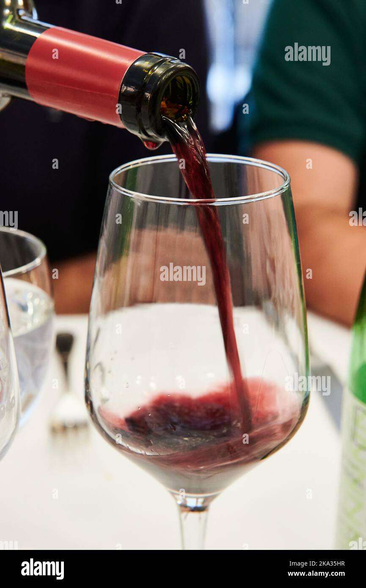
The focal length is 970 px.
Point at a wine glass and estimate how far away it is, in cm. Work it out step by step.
Location: (185, 334)
Opposite edges: (191, 548), (209, 157)
Apparent size = sqrt((209 - 191)^2 + (548 - 157)^2) = 391 px
Physical size: about 17.0 cm
Depth = focal length * physical size / apparent size = 970 * 17.0 / 391 = 42.2 cm
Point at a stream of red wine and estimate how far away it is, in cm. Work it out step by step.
Location: (212, 243)
Opposite edges: (189, 116), (248, 431)
Apparent size = sqrt((248 - 189)^2 + (431 - 116)^2) = 320 px
Physical size: about 13.6 cm
Depth = focal length * physical size / apparent size = 970 * 13.6 / 320 = 41.2 cm
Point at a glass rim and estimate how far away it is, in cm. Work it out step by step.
Location: (202, 200)
Opposite edges: (108, 181), (289, 181)
Apparent size = 289 - 108 = 181 px
Physical size: about 7.7 cm
Depth = focal length * physical size / apparent size = 970 * 7.7 / 181 = 41.3 cm
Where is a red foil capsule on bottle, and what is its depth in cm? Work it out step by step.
Location: (78, 74)
Opposite edges: (28, 57), (119, 87)
Apparent size = sqrt((119 - 28)^2 + (87 - 57)^2) = 96 px
Physical size: about 3.9 cm
Depth = focal length * physical size / apparent size = 970 * 3.9 / 96 = 39.4 cm
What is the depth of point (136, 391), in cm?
42.7
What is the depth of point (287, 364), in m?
0.43
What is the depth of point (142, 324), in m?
0.42
